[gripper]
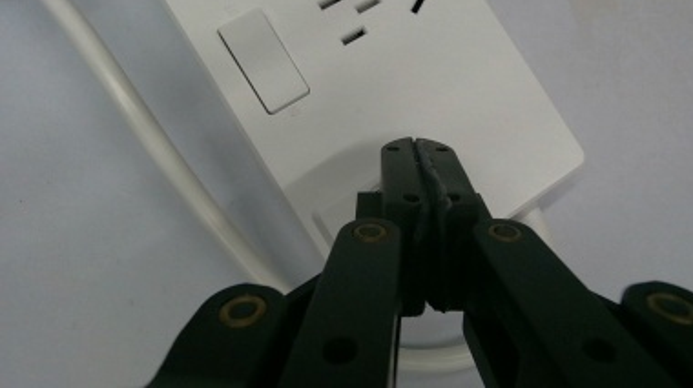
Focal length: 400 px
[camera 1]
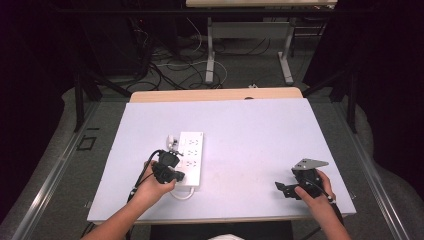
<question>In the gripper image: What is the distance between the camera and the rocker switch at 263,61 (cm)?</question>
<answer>About 11.3 cm from the camera.</answer>
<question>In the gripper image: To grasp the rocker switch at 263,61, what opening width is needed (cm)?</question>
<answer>Around 1.3 cm across.</answer>
